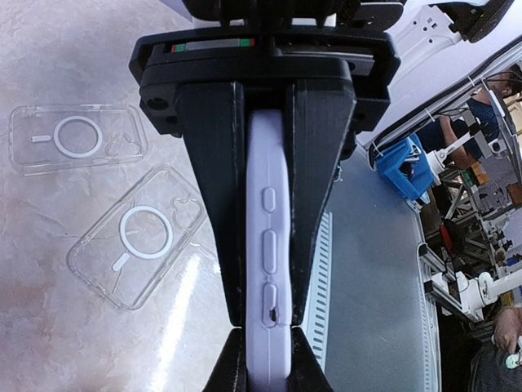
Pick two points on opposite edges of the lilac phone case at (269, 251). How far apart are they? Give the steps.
True span ≈ 1.1 cm
Edges: (246, 251), (289, 251)
Span in pixels = 289 - 246 = 43 px
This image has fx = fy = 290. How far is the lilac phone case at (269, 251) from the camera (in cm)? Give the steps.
Distance from the camera = focal length * true span / span in pixels = 290 * 1.1 / 43 = 7.4 cm
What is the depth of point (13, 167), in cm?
19.4
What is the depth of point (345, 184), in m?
0.576
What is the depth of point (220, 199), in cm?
8.5
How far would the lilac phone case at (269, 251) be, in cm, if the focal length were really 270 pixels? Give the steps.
Distance from the camera = focal length * true span / span in pixels = 270 * 1.1 / 43 = 6.9 cm
